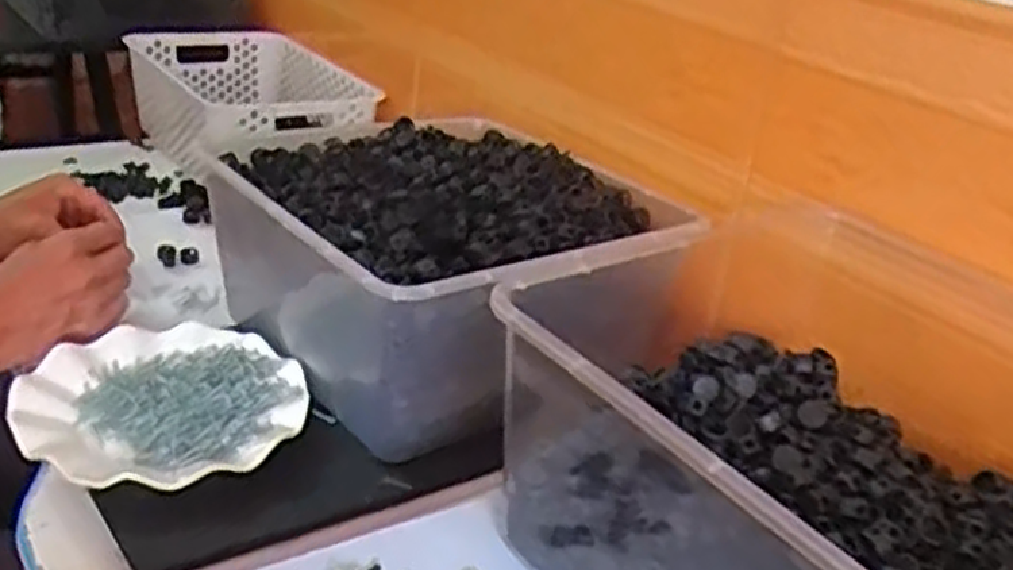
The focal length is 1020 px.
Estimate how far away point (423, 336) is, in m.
0.733
